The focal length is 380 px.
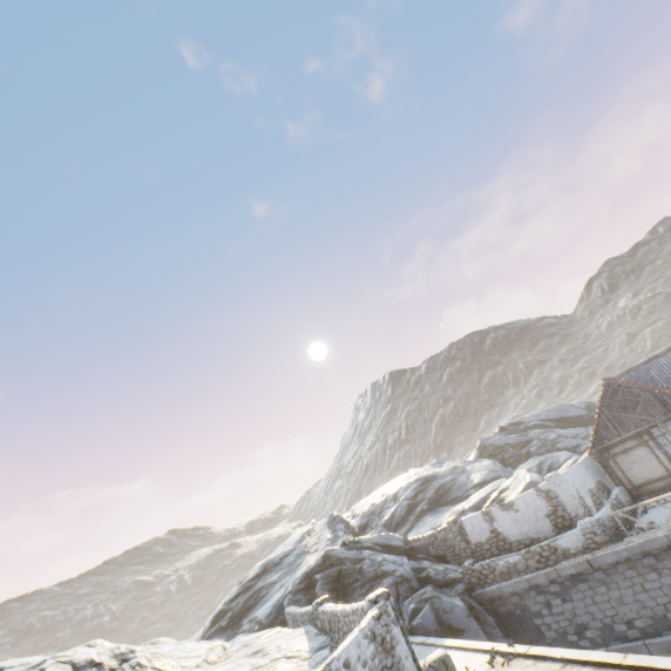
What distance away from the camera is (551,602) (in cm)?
1656

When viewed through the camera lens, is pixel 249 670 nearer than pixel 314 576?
Yes

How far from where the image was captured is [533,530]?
722 inches

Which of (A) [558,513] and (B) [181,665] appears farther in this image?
(A) [558,513]

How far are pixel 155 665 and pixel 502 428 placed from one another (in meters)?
37.6

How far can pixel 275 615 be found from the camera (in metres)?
21.1

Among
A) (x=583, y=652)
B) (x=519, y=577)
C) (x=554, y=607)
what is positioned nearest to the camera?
(x=583, y=652)

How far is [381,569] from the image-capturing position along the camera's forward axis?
64.1ft

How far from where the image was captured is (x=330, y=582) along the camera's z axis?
1995cm

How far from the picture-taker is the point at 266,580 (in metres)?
26.1

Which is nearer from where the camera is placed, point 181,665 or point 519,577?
point 181,665

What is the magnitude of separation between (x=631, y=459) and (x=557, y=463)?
11.5 meters

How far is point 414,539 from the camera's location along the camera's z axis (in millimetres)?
23746

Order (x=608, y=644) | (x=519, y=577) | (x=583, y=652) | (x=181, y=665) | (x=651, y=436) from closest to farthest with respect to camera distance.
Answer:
(x=583, y=652)
(x=181, y=665)
(x=608, y=644)
(x=519, y=577)
(x=651, y=436)

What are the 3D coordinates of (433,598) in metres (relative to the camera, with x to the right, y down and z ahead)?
(4.67, 12.48, 17.86)

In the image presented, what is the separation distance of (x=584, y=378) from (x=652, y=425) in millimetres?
68931

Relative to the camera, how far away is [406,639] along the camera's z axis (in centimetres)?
1077

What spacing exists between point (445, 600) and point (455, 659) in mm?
5011

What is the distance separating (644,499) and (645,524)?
3.74 m

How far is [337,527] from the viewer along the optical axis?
91.7 feet

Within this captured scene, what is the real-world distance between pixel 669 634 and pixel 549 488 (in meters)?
5.93

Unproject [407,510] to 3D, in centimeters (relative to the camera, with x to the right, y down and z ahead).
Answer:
(580, 1400, 2998)

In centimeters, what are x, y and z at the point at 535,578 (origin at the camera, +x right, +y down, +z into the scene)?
(909, 1104, 1698)
